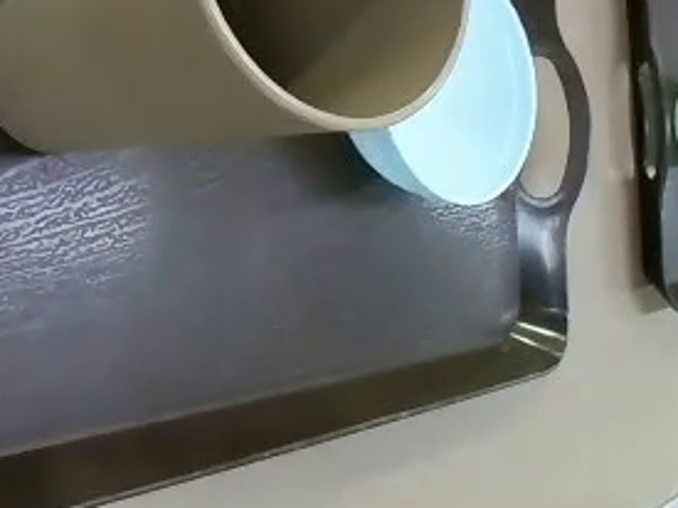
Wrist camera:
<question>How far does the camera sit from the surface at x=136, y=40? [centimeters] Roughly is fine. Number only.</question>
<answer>20</answer>
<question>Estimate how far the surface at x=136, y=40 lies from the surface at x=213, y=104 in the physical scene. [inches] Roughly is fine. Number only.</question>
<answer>1</answer>
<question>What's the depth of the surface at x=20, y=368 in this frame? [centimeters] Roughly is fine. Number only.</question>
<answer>31</answer>
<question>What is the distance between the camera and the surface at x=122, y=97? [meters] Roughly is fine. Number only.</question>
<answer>0.22</answer>
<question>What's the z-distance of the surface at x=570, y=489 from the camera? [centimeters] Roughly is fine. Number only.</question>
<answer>56</answer>
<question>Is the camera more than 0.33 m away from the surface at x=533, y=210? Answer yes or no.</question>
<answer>Yes.</answer>
